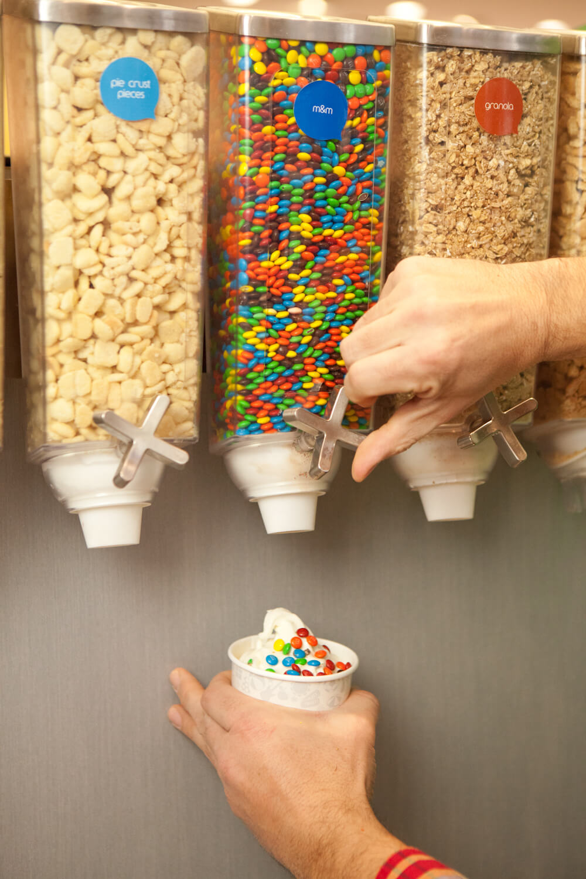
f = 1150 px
Along its longest axis, how long is the clear plastic dispenser @ [292, 242]? 14.6 inches
Width of the clear plastic dispenser @ [292, 242] please. 4.8 inches
Give me a length estimate for the white paper cup @ [292, 684]. 3.6 inches
Can you measure the metal dispenser lid @ [472, 36] to the white paper cup @ [292, 684]? 19.8 inches
